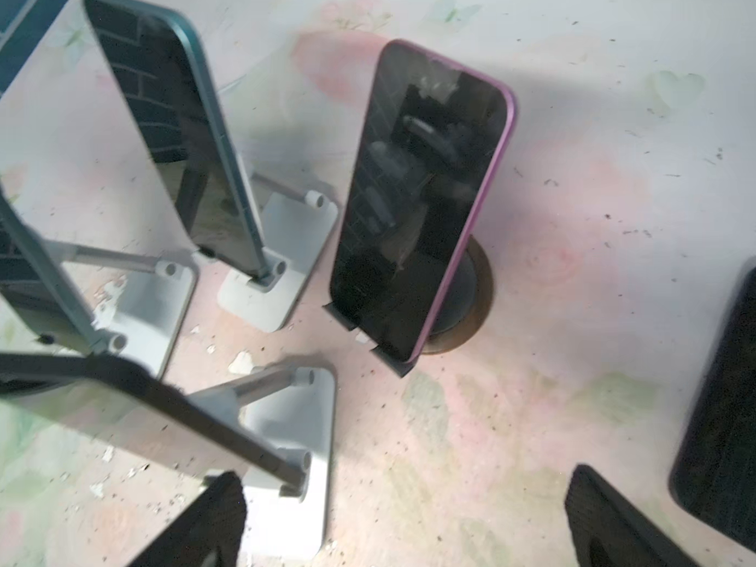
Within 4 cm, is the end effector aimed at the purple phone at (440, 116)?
no
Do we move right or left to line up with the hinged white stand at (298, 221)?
left
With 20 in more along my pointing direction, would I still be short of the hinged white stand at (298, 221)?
no
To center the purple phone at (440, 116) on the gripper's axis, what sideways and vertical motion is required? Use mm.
right 18 mm / up 73 mm
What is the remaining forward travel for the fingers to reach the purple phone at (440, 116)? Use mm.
112 mm
